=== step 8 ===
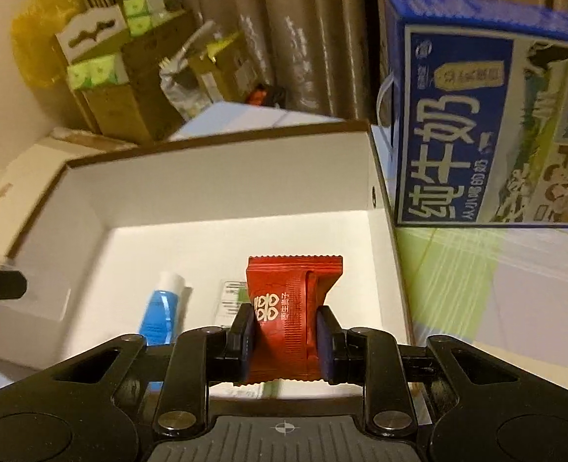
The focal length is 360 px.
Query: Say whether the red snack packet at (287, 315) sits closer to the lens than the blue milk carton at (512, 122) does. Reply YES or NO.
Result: YES.
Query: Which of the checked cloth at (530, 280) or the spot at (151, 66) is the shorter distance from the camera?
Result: Between the checked cloth at (530, 280) and the spot at (151, 66), the one that comes first in depth is the checked cloth at (530, 280).
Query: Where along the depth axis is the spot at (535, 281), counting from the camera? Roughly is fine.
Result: In camera coordinates, the spot at (535, 281) has a depth of 30 centimeters.
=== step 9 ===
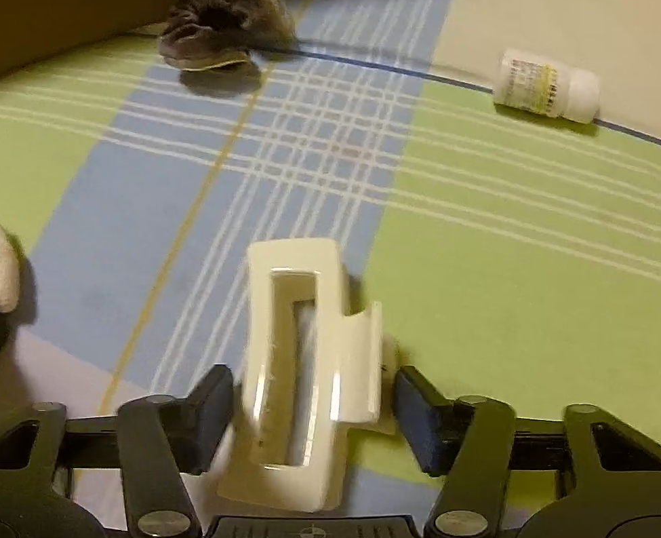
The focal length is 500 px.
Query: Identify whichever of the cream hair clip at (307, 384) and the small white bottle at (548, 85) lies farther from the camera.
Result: Looking at the cream hair clip at (307, 384) and the small white bottle at (548, 85), the one further back is the small white bottle.
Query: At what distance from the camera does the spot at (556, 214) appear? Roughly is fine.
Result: Seen from the camera, the spot at (556, 214) lies at a depth of 18 centimeters.
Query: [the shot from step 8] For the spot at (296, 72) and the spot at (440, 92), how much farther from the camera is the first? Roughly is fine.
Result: The spot at (296, 72) is farther from the camera than the spot at (440, 92) by 109 centimeters.
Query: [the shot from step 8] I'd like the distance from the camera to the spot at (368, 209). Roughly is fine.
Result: The estimated depth of the spot at (368, 209) from the camera is 38 centimeters.
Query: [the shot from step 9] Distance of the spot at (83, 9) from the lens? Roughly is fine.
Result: The camera sees the spot at (83, 9) at a depth of 24 centimeters.
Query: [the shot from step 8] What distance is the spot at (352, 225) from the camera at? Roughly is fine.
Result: The camera sees the spot at (352, 225) at a depth of 38 centimeters.
